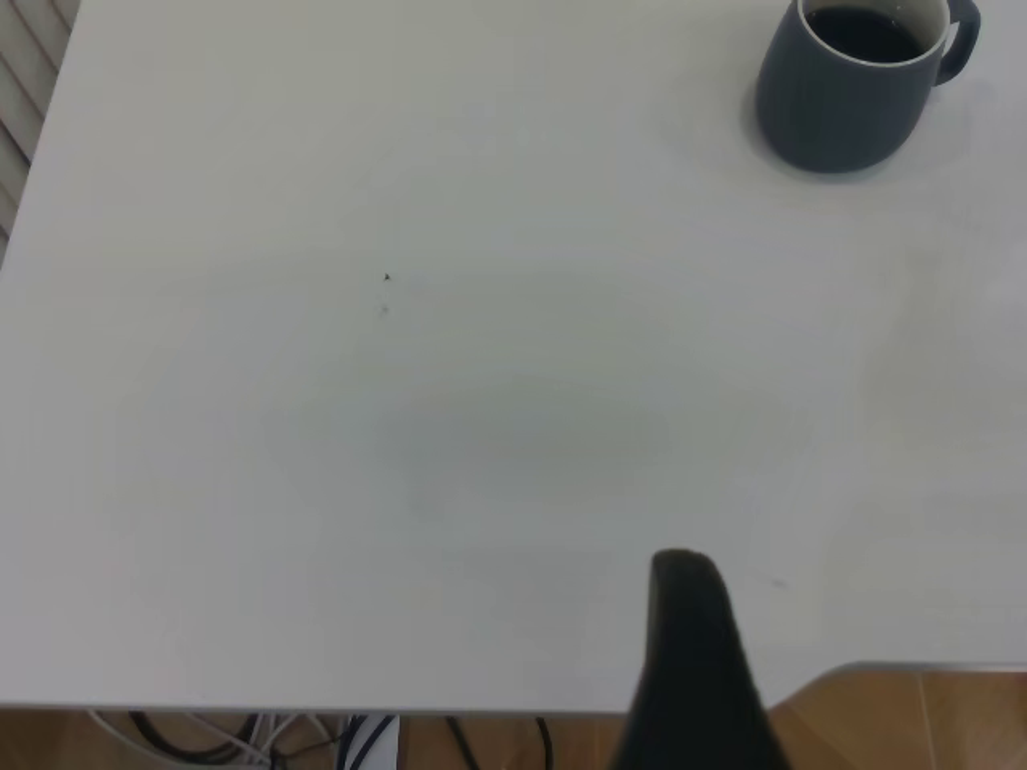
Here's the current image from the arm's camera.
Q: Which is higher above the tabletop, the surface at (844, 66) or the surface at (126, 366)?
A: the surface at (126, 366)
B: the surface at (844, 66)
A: B: the surface at (844, 66)
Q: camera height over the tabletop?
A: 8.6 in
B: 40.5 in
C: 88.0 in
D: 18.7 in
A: D: 18.7 in
